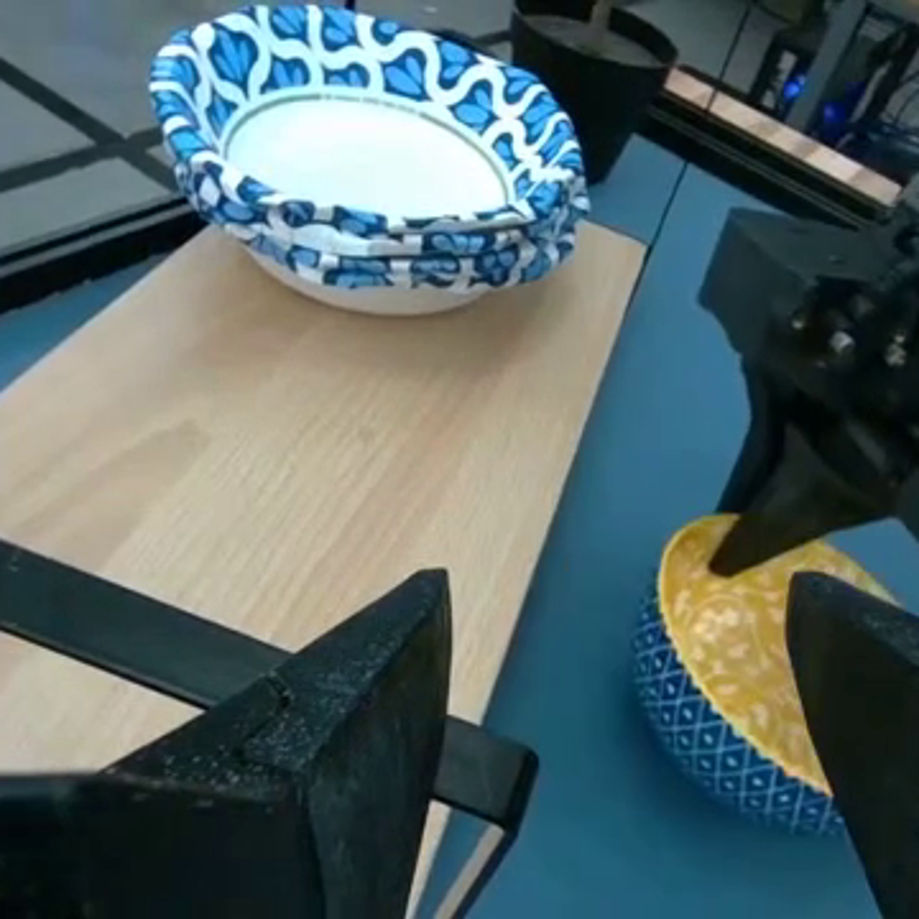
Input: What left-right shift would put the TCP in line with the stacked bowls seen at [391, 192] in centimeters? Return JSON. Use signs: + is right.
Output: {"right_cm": -8.8}
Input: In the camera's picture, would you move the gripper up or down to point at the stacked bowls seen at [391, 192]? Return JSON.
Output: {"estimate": "up"}
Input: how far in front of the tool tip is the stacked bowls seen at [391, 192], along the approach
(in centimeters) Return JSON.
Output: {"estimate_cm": 33.8}
